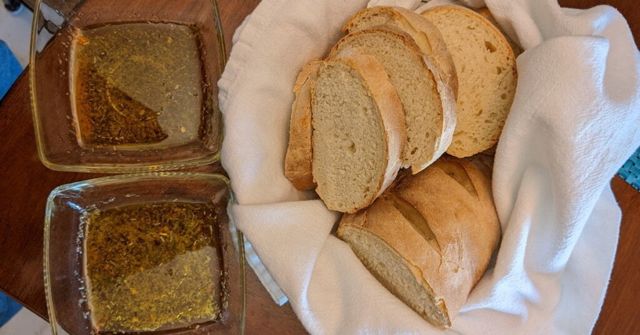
> How much jaw opening does the olive oil in dish at (139, 85) require?
[A] 0.052 meters
[B] 0.104 meters
[B]
> Quick check: width of the scored bread loaf at (429, 237)?
[A] 0.158 meters
[B] 0.057 meters
[C] 0.095 meters
[C]
> what is distance between the scored bread loaf at (429, 237) and the olive oil in dish at (139, 85)
[A] 0.245 meters
[B] 0.168 meters
[A]
